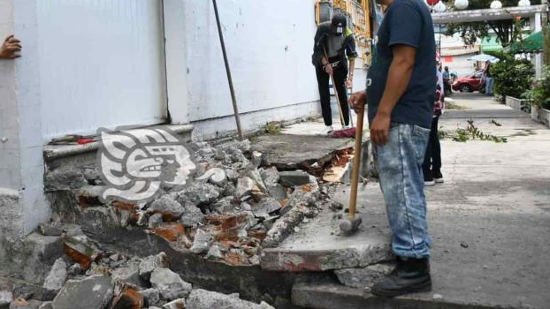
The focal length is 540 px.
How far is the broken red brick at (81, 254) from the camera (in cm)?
373.4
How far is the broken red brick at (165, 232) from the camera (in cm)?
365.8
